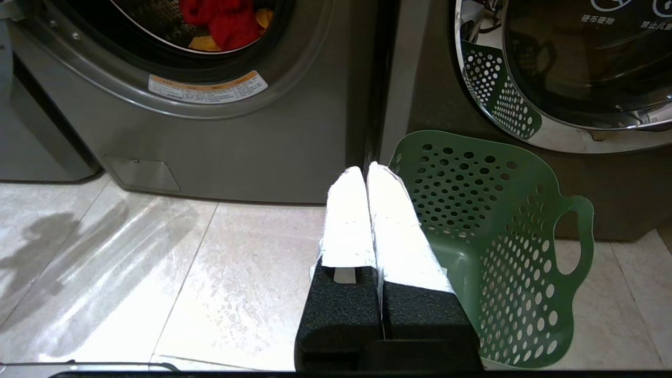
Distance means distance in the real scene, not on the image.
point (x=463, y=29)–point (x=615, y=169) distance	43 cm
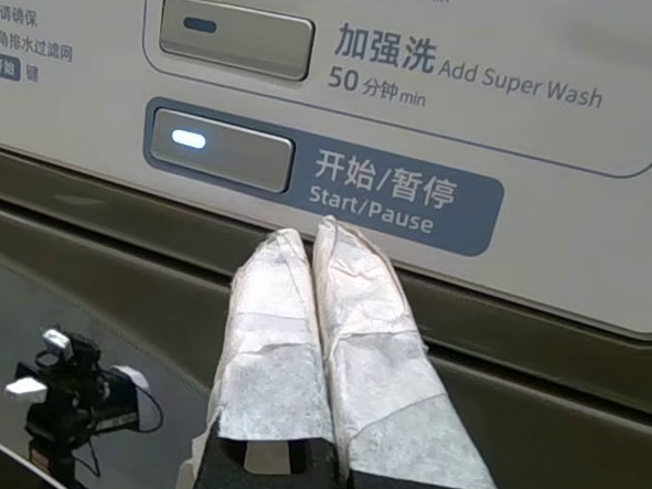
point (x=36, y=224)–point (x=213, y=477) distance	12 cm
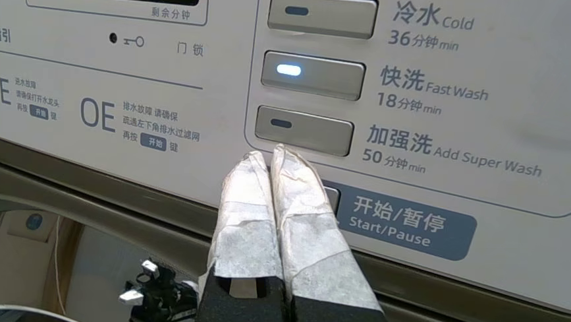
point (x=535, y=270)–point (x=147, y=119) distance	14 cm
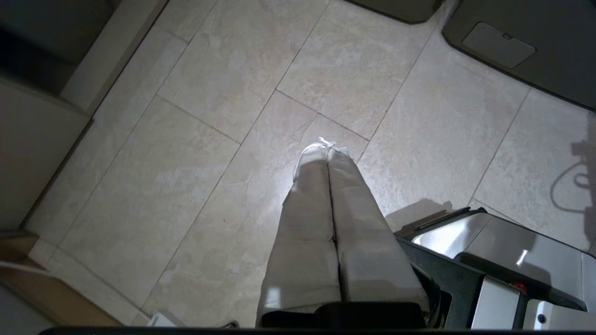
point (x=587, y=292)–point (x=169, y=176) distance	105 cm
